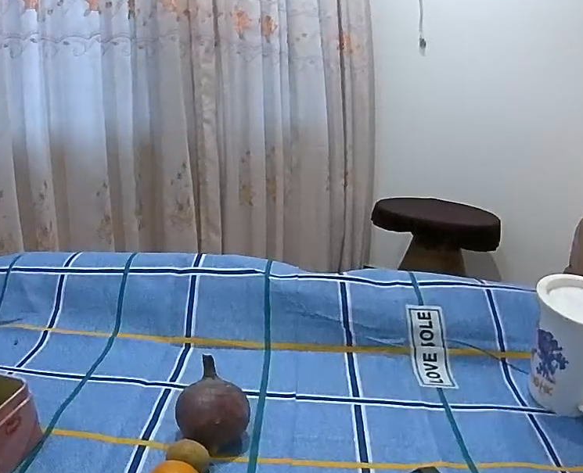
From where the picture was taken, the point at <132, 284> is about 0.481 metres away.
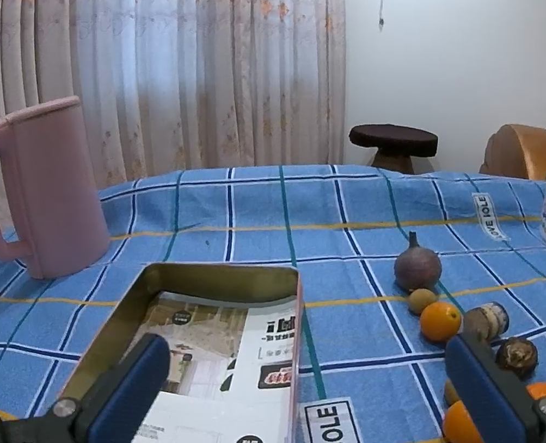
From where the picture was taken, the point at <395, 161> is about 2.035 metres away.
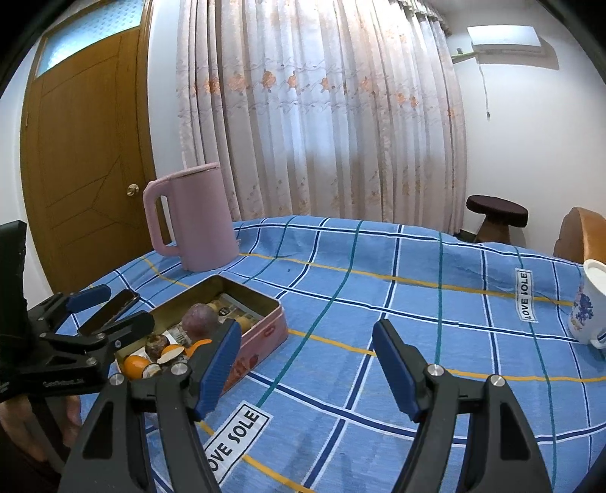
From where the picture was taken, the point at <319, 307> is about 0.315 metres away.
